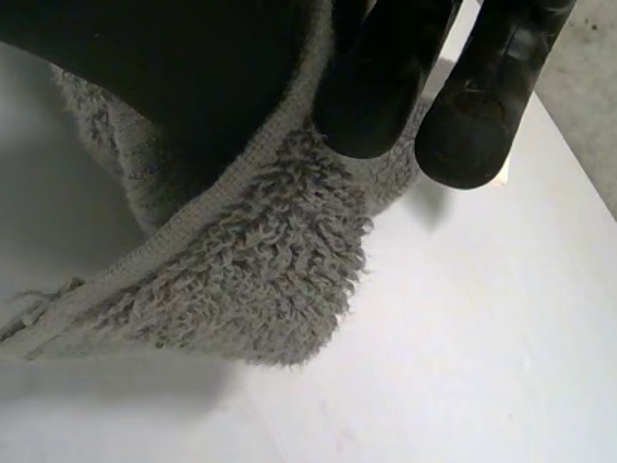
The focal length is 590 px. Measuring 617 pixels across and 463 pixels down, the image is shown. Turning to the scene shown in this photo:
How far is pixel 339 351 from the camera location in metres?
0.220

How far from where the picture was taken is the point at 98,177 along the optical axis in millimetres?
175

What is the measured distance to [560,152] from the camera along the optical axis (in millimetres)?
602

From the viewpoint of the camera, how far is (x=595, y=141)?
24.16 inches
